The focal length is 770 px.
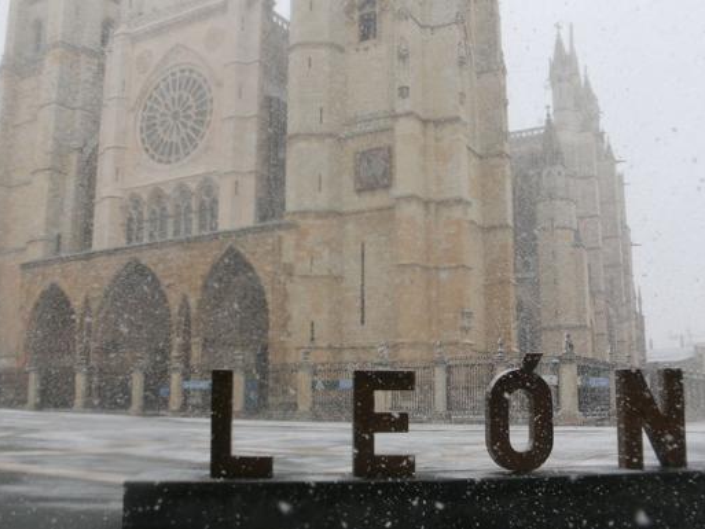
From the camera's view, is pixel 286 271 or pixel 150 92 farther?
pixel 150 92

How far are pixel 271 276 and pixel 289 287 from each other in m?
0.93

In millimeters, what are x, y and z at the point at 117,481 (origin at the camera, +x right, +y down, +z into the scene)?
(-1983, 1834, 6577)

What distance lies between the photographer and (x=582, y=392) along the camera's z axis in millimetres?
22259

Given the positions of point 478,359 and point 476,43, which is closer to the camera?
point 478,359

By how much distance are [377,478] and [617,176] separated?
158 ft

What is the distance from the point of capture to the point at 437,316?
1062 inches

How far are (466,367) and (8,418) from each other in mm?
13084

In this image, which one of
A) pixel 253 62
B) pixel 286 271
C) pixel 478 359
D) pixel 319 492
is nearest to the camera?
pixel 319 492

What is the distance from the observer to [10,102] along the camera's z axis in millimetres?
43624

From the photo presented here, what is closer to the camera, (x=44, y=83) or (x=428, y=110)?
(x=428, y=110)

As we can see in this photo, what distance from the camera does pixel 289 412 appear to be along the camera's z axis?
80.8 feet

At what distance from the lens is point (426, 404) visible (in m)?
23.2

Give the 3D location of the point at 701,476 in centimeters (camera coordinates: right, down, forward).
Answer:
(218, 132, 475)

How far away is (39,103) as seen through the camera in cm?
4214

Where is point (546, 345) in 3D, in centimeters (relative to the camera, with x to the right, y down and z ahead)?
(900, 377, 3550)

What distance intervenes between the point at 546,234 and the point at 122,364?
65.3 feet

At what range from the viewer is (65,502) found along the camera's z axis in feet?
17.8

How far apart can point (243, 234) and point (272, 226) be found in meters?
1.32

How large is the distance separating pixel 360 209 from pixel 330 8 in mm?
7997

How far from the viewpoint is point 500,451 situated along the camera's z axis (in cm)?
465

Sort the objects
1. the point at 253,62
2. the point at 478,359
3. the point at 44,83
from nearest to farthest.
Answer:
1. the point at 478,359
2. the point at 253,62
3. the point at 44,83

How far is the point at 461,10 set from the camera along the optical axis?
29.3m
